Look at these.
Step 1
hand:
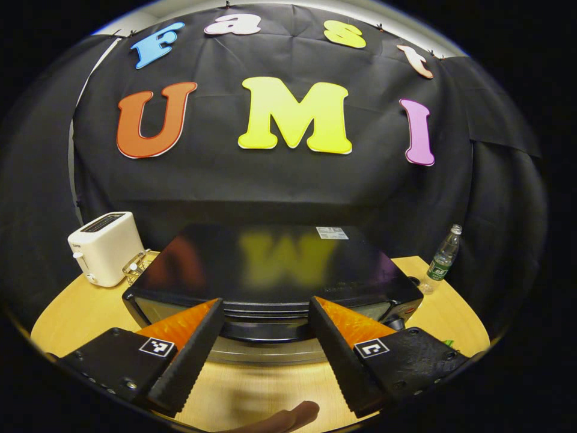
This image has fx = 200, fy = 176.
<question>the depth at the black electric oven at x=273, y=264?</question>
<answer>That's 7.9 in.</answer>
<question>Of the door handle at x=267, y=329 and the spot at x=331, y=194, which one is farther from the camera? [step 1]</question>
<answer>The spot at x=331, y=194 is further away.</answer>
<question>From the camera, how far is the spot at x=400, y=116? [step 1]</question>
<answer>I'd say 19.2 in.</answer>
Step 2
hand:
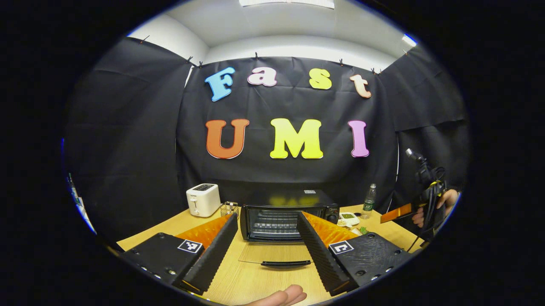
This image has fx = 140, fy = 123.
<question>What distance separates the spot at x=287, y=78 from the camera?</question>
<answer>About 33.3 in.</answer>
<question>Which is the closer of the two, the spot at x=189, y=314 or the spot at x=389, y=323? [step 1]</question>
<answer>Should be the spot at x=189, y=314.</answer>
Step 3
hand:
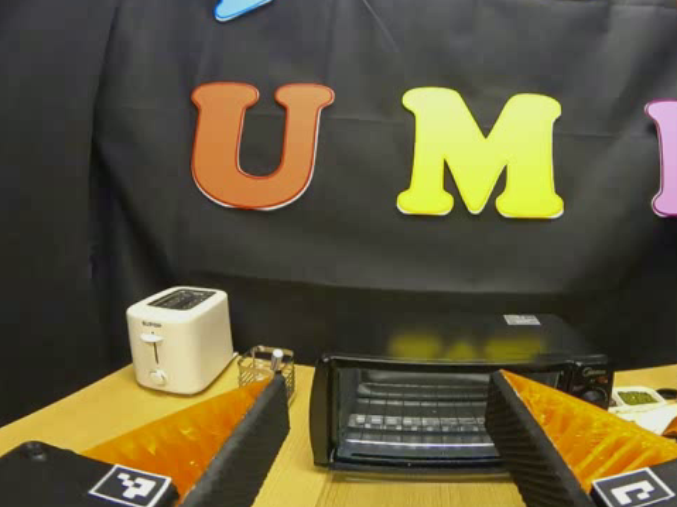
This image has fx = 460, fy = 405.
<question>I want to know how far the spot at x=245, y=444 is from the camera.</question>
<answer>Maybe 4.5 in.</answer>
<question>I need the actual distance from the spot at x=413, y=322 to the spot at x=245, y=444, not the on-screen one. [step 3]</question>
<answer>Somewhere around 19.8 in.</answer>
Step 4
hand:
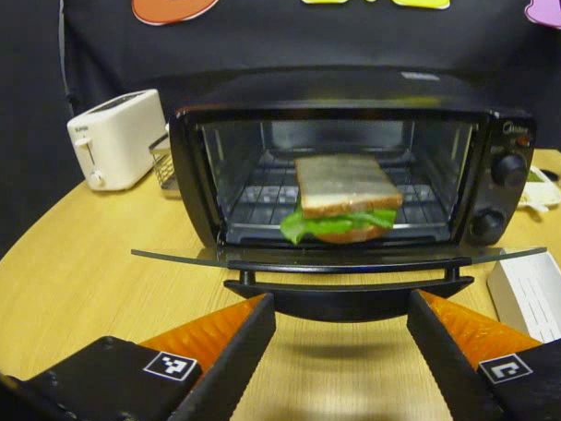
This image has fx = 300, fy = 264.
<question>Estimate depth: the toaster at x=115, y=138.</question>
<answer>17.1 in or so.</answer>
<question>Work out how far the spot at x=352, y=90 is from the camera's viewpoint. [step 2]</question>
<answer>It's roughly 31.6 in from the lens.</answer>
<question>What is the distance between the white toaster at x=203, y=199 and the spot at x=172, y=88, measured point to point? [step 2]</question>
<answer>About 35.5 in apart.</answer>
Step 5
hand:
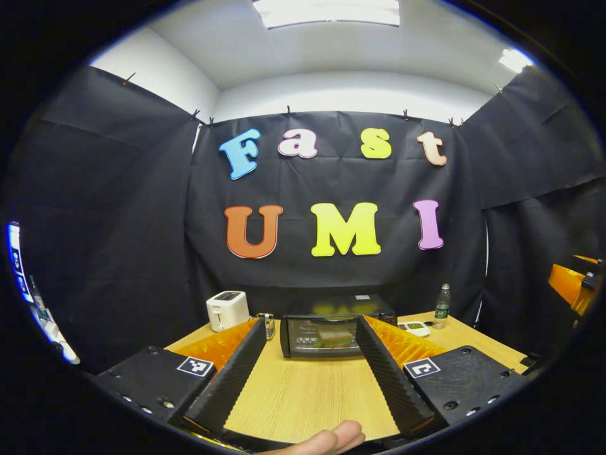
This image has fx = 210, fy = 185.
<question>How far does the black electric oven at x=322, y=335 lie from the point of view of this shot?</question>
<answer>19.2 in or so.</answer>
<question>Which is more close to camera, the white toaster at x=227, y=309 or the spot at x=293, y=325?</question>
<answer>The spot at x=293, y=325, it seems.</answer>
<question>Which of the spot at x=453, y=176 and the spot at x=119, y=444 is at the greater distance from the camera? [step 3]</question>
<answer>The spot at x=453, y=176 lies farther out.</answer>
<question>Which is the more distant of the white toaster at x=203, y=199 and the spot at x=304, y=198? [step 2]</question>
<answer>The white toaster at x=203, y=199 is the more distant one.</answer>
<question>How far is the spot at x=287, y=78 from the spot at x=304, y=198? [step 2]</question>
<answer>Straight line: 35.8 in.</answer>
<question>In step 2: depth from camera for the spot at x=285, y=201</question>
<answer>Depth: 17.1 in.</answer>
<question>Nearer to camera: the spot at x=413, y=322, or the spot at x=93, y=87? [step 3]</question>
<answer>The closer one is the spot at x=413, y=322.</answer>
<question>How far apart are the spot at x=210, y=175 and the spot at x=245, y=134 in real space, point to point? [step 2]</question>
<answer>About 15.1 in, straight-line.</answer>
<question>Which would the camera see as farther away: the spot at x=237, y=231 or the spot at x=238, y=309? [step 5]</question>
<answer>The spot at x=237, y=231 is further away.</answer>
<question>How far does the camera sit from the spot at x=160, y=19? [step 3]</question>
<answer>It's roughly 33.5 in from the lens.</answer>
